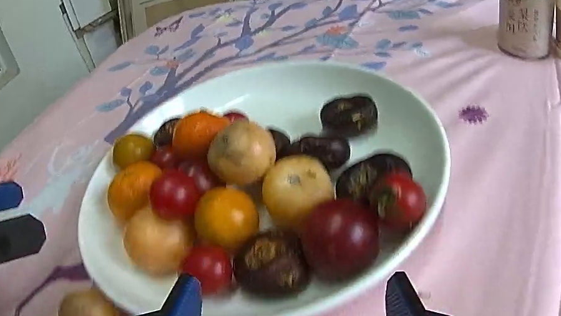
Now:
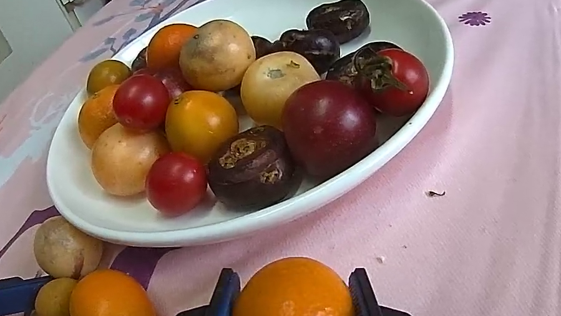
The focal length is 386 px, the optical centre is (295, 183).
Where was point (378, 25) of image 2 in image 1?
[385, 124]
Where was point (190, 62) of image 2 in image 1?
[217, 161]
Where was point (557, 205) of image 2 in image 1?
[522, 309]
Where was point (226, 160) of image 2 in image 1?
[251, 259]
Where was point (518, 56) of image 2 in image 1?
[509, 159]
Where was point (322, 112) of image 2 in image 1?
[334, 229]
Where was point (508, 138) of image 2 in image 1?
[489, 245]
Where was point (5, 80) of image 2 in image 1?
[12, 101]
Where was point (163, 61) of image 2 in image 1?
[190, 150]
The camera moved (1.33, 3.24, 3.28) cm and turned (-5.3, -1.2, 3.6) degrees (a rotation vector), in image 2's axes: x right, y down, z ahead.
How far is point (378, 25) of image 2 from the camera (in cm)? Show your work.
In image 1: (385, 124)
Lens distortion: too large to triangulate
Depth ≈ 24.0 cm
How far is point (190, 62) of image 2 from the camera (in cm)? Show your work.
In image 1: (217, 161)
Lens distortion: too large to triangulate
Depth ≈ 19.0 cm
